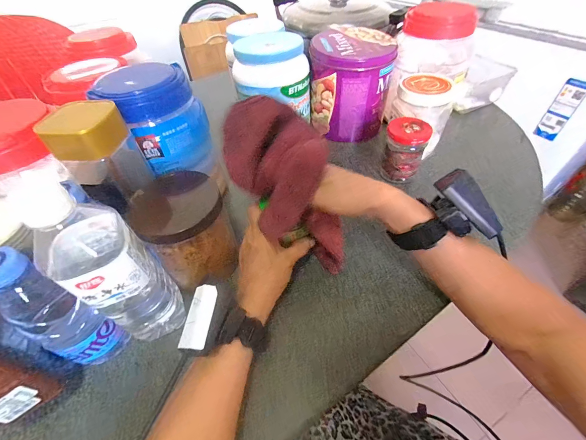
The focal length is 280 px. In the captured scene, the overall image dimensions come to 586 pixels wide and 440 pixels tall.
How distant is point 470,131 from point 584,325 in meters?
0.427

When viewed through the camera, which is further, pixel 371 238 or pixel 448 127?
pixel 448 127

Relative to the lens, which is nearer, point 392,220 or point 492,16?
point 392,220

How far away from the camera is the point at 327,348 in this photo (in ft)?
1.016

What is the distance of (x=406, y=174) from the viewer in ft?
1.506

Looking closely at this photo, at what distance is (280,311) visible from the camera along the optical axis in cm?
34.0

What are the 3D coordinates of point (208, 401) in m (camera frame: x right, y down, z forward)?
(-0.072, 0.153, 0.237)

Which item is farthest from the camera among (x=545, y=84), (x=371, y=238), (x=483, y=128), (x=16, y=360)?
(x=545, y=84)

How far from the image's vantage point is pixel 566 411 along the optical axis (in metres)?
0.246

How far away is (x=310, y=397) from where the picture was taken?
0.281m

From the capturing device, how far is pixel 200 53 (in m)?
1.091

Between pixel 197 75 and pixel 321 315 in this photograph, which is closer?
pixel 321 315

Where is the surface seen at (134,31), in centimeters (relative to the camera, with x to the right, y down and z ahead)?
(-81.9, -97.3, 144.5)

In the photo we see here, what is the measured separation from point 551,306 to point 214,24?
1277 millimetres

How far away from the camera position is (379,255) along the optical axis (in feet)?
1.267

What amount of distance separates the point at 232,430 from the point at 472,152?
0.576 m

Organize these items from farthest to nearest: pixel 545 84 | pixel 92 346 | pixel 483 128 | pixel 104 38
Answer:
pixel 545 84 → pixel 483 128 → pixel 104 38 → pixel 92 346

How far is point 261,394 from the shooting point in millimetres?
284

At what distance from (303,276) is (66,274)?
24.6 cm

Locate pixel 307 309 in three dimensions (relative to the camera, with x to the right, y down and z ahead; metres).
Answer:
(0.018, 0.109, 0.341)

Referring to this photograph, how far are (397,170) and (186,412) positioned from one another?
418 mm

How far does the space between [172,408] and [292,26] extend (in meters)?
0.695

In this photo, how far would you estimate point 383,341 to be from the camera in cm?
31.1
